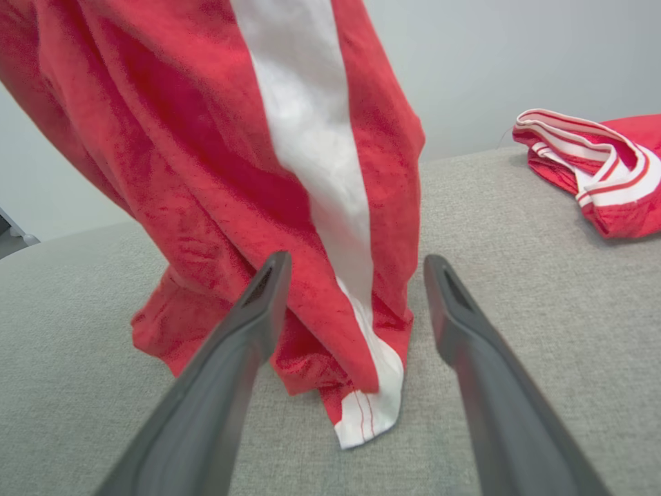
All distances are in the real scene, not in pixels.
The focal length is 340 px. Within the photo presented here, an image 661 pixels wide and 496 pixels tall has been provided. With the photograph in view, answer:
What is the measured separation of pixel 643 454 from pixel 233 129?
0.214m

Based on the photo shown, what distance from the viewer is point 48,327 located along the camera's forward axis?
338mm

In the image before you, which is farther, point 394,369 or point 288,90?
point 394,369

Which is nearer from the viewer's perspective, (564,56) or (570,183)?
(570,183)

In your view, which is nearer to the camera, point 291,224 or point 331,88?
point 331,88

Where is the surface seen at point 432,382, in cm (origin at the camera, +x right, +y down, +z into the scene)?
(5.5, 7.3, 18.0)

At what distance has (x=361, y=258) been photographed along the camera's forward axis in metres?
0.157

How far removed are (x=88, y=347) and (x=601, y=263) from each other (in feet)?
1.285

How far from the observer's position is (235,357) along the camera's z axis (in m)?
0.075

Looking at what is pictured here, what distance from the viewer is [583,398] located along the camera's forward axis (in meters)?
0.151

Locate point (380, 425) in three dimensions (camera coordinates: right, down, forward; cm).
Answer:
(2.5, 8.9, 16.9)

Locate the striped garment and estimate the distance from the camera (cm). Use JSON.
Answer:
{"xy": [307, 171], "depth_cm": 12.4}

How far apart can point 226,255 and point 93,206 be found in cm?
96.0

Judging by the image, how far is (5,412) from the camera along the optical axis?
265 mm

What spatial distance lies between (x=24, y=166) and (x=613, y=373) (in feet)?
3.890

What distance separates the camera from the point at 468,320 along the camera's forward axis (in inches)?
3.10

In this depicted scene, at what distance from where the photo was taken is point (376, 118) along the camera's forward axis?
129 millimetres

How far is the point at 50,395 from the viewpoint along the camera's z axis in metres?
0.264
